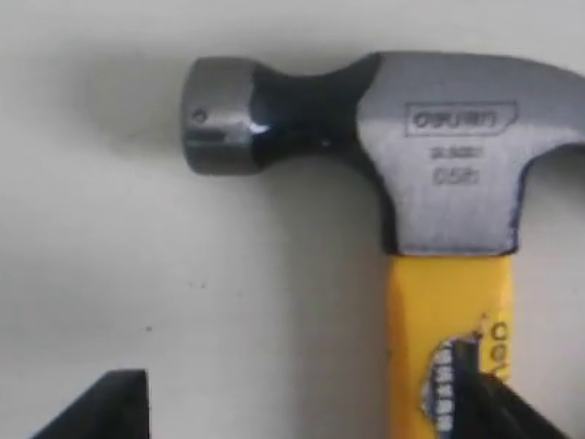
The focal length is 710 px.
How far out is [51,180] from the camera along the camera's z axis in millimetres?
158

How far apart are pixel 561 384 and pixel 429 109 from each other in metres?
0.072

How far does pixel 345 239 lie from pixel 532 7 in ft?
0.201

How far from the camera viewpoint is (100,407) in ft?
0.325

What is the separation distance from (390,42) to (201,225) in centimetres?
5.6

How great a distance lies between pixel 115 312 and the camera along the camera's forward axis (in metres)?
0.161

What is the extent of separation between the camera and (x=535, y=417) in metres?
0.099

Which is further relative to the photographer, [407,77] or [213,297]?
[213,297]

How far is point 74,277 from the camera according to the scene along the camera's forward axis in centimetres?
16.0

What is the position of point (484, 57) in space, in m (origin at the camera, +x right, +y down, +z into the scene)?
(0.034, -0.029, 0.126)

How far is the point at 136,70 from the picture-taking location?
15.4 cm

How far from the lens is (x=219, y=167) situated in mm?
135

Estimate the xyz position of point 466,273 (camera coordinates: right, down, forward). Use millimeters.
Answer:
(33, 10, 133)

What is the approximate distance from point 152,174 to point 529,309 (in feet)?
0.286

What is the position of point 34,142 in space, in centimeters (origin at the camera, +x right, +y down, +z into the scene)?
(-5.6, -1.7, 15.7)

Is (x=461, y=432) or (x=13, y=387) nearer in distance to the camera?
(x=461, y=432)

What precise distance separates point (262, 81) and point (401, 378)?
63 millimetres

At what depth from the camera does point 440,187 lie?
129mm

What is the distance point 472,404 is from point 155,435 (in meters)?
0.085

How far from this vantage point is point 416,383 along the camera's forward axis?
0.138 m

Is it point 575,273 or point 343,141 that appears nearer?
point 343,141
